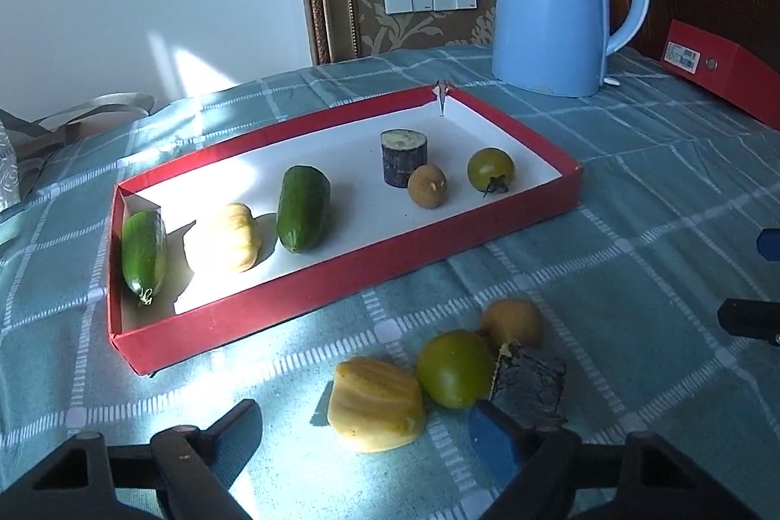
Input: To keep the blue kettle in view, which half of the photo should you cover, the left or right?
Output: left
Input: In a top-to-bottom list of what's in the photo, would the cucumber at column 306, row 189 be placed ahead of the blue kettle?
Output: no
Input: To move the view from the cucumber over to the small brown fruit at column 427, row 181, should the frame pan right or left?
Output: right
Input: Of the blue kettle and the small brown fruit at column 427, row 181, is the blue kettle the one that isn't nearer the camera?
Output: yes
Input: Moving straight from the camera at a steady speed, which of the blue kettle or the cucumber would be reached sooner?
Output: the cucumber
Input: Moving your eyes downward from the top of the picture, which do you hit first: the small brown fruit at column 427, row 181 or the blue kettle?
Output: the blue kettle
